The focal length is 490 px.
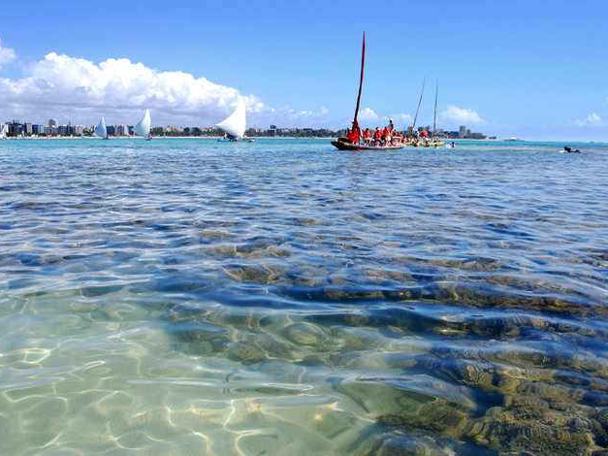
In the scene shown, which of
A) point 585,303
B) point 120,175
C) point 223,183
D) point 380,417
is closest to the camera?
point 380,417

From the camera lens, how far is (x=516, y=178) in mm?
22346

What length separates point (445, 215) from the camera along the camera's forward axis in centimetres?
1028

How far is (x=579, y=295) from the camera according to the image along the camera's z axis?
5.14 m

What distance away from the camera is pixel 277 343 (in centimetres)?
402

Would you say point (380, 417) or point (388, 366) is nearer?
point (380, 417)

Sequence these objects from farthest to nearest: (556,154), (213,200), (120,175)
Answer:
(556,154)
(120,175)
(213,200)

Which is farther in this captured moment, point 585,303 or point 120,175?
point 120,175

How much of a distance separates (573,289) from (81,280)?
17.7 feet

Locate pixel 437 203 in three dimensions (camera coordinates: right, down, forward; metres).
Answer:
(3.41, -0.63, 12.53)

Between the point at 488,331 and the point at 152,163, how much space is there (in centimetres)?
2953

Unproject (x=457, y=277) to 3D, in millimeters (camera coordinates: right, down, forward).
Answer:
(1760, 573, 5655)

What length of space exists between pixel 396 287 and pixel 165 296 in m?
2.43

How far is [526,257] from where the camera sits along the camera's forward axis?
6.68 m

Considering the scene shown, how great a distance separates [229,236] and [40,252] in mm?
2691

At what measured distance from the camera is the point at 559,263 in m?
6.41

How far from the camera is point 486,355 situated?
3.74m

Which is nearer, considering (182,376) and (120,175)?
(182,376)

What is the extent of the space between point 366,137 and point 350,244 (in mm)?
49141

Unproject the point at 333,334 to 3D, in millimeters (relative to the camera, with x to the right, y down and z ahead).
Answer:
(247, 900, 4179)

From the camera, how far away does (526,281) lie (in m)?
5.54

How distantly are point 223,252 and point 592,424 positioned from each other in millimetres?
4926

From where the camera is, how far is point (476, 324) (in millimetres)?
4355
